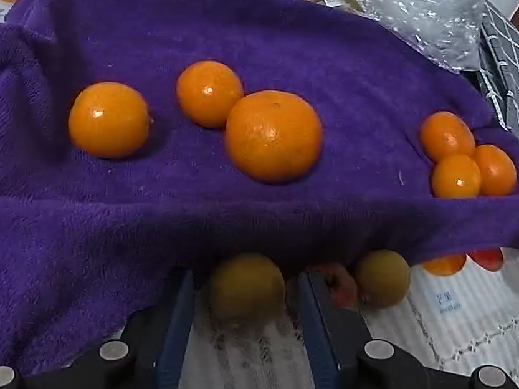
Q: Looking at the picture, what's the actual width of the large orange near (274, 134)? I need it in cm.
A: Around 4.3 centimetres.
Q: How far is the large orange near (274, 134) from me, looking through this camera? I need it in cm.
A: Around 15.7 centimetres.
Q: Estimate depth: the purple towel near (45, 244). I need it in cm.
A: Around 9.4 centimetres.
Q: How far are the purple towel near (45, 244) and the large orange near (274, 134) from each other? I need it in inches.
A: Around 3.9 inches.
